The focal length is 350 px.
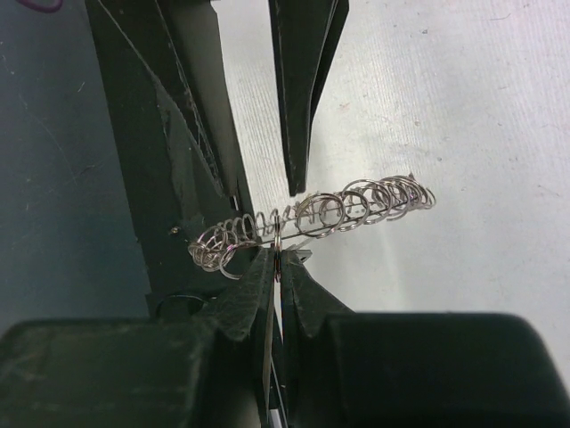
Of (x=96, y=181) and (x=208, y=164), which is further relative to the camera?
(x=96, y=181)

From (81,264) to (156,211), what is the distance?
0.134m

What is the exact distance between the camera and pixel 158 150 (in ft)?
1.408

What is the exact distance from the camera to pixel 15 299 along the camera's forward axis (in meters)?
0.488

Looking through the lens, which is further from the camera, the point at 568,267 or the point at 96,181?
the point at 96,181

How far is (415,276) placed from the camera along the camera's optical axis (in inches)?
14.44

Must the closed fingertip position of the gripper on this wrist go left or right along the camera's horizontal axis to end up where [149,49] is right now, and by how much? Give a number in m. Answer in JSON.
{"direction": "left", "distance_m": 0.034}

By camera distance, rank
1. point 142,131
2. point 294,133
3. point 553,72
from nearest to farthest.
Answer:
1. point 294,133
2. point 553,72
3. point 142,131

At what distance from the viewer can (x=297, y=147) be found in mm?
116

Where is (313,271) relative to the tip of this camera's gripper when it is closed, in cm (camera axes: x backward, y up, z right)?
(-24.2, -4.7, 3.6)

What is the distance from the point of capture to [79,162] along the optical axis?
457mm

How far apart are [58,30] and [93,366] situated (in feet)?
1.876

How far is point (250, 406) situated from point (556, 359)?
400 mm

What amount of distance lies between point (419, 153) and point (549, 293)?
0.185 metres

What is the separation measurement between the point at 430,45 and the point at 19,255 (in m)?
0.584

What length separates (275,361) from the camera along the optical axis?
1.332ft

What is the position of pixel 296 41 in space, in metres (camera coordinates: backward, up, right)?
(-0.093, 0.046, 0.003)

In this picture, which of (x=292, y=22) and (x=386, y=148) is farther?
(x=386, y=148)

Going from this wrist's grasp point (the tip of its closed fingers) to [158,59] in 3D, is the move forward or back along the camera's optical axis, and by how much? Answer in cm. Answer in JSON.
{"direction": "back", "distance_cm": 5.1}

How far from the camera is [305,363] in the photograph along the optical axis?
48 mm

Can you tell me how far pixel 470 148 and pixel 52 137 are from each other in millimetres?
514

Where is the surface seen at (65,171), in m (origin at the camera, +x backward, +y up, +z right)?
(-0.463, 0.055, -0.290)

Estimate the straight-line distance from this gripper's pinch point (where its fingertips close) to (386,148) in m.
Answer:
0.262

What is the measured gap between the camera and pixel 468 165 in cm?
35.2

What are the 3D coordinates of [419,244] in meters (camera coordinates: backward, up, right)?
(-0.365, -0.033, 0.143)

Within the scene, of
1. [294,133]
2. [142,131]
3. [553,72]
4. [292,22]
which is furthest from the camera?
[142,131]

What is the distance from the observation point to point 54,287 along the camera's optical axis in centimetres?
47.2
